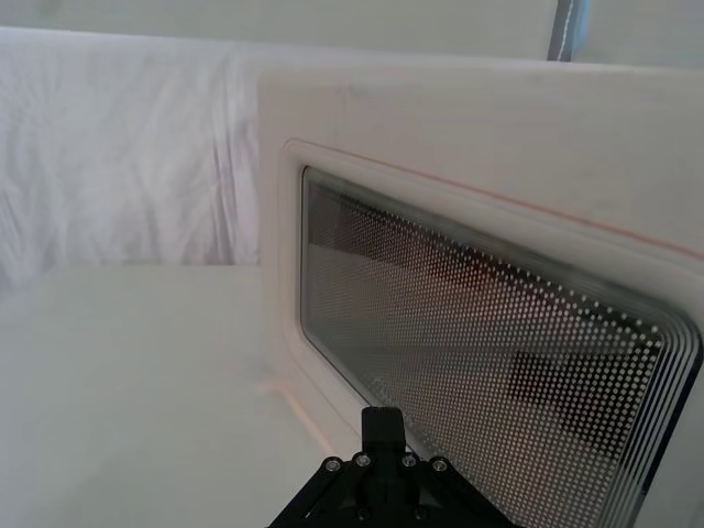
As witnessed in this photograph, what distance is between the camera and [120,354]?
1.389 feet

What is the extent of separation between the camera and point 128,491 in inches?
11.34

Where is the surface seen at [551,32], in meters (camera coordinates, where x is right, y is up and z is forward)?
(0.389, 0.461, 0.856)

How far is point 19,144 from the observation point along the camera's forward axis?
606 mm

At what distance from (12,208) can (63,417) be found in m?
0.445

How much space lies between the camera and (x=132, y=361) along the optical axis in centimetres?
41.5

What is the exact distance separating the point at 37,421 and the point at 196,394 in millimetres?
119

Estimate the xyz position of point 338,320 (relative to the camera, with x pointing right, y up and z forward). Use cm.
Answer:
(-1.1, -3.6, 27.8)

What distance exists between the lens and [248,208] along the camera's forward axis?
0.670 m

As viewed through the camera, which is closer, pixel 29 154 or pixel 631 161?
pixel 631 161

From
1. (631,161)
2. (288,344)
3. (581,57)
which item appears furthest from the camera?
(581,57)

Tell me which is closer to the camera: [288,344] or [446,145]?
[446,145]

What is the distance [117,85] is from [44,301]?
307 millimetres

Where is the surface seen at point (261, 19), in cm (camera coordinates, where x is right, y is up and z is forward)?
(-17.7, 46.3, 81.5)

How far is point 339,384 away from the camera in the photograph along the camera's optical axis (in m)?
0.288

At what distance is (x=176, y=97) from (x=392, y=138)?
20.59 inches

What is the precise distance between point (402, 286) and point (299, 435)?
18.4 cm

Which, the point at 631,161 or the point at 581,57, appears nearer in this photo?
the point at 631,161

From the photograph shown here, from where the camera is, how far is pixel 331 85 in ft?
0.753

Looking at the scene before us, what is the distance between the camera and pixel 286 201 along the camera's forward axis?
0.302 meters

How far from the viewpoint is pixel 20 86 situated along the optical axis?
58.3cm

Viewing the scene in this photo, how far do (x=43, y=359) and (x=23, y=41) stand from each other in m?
0.435

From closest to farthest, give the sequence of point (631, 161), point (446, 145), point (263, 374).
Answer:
point (631, 161), point (446, 145), point (263, 374)
